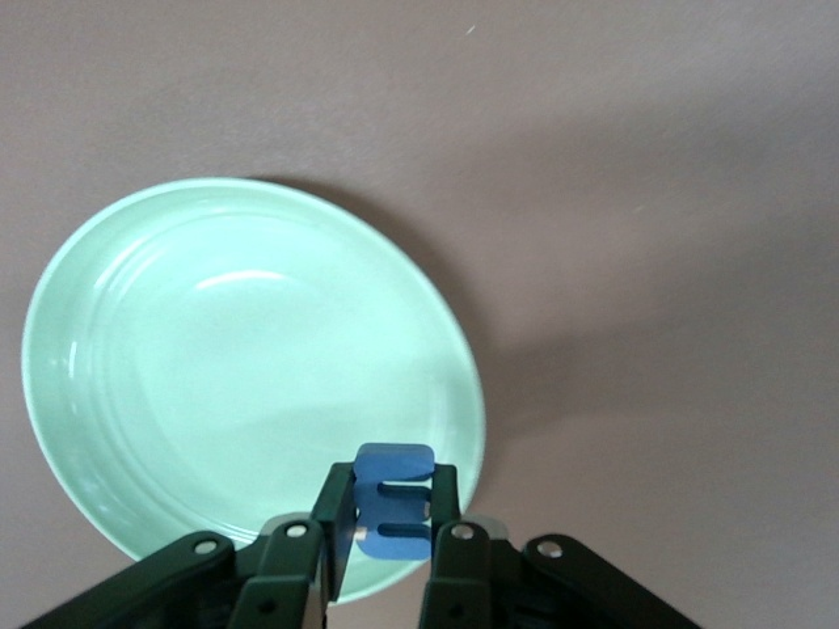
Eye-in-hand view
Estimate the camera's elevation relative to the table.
About 8.3 inches.
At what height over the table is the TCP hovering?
About 2.9 inches.
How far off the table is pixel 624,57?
About 0.0 inches.
